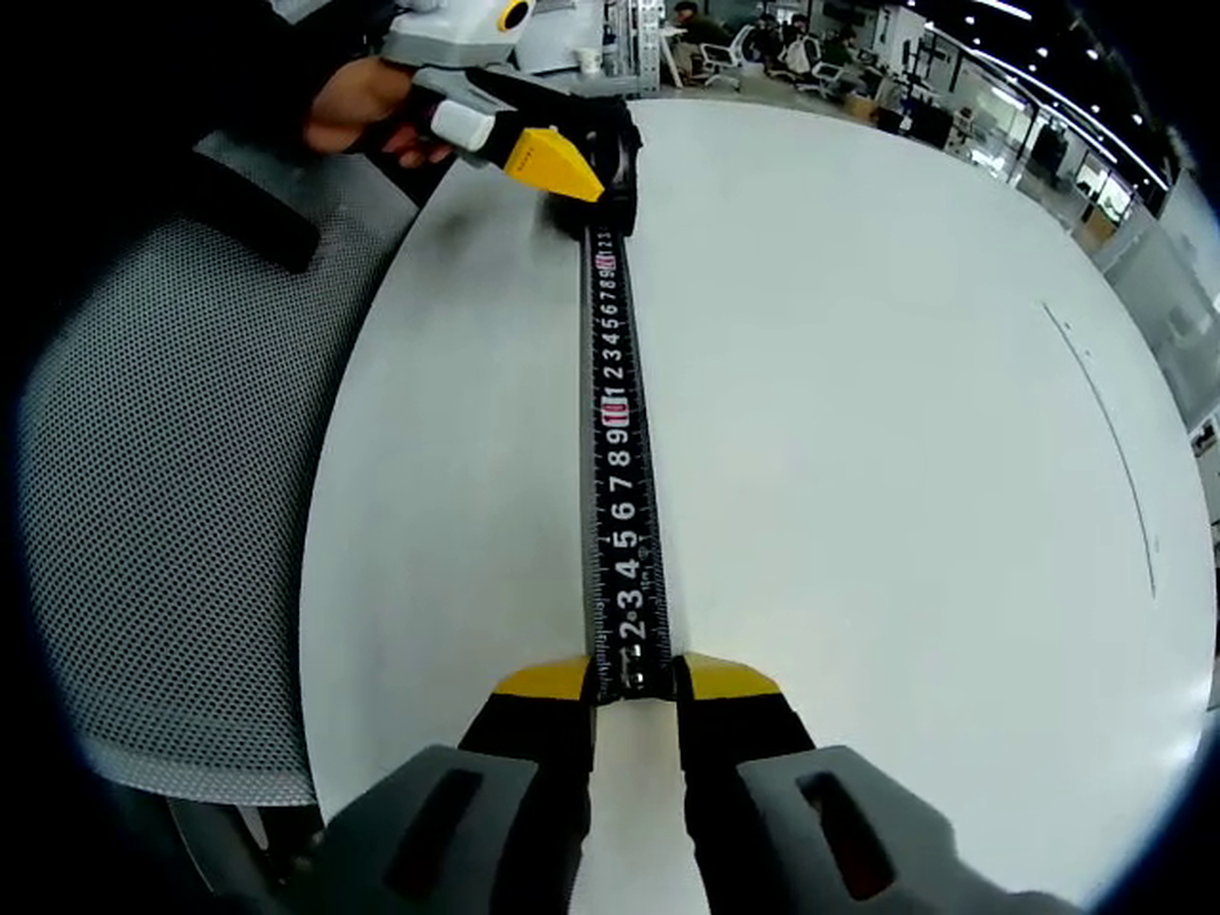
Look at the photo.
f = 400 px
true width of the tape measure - 2.2 cm
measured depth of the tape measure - 12.2 cm
